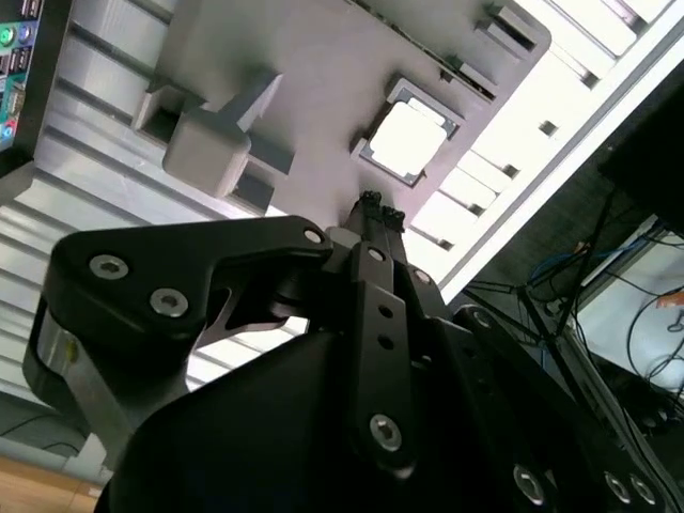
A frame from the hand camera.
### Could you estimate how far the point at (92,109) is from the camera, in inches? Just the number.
12.1

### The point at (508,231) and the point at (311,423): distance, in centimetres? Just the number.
32.7

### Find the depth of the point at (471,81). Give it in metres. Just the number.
0.270

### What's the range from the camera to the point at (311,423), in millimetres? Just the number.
68

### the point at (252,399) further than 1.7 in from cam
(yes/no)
yes

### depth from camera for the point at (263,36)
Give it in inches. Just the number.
10.8

